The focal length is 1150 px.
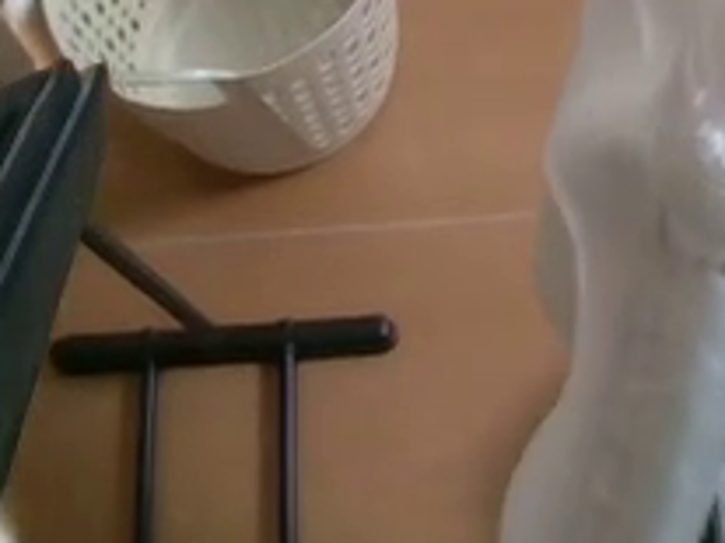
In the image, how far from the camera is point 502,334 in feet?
4.292

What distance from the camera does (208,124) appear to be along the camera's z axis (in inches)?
46.44

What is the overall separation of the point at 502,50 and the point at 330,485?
562 mm

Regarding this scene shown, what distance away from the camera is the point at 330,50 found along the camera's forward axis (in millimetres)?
1130

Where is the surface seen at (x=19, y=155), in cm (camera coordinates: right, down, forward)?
(-3.8, -1.3, 12.7)

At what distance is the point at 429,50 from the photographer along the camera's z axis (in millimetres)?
1417

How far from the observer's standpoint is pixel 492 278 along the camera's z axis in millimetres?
1329

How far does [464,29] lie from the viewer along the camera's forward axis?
55.68 inches

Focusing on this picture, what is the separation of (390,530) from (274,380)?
8.36 inches

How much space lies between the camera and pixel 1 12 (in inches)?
55.80

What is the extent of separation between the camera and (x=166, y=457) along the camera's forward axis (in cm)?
132.6

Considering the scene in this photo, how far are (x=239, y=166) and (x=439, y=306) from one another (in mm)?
288

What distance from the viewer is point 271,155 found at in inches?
51.52

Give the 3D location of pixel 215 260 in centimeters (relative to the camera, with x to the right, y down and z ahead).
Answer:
(-17.7, -1.6, 140.2)

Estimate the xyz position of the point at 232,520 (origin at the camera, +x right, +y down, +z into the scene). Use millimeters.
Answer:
(-140, 269, 1294)

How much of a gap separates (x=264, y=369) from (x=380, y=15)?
429 millimetres
